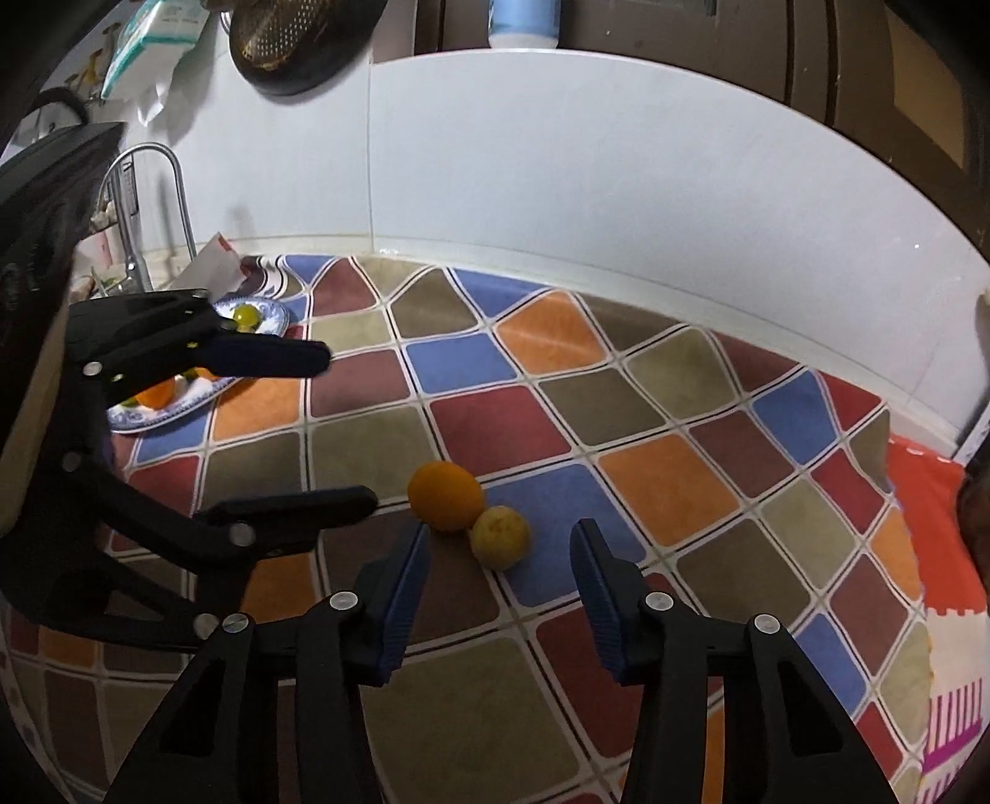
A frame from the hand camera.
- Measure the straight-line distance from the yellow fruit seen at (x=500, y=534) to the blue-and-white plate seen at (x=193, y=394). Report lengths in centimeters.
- around 25.7 cm
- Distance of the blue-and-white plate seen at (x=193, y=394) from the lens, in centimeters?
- around 22.4 cm
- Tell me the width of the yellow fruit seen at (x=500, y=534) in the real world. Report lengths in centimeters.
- around 2.5 cm
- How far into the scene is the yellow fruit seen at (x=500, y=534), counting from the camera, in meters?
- around 0.148 m
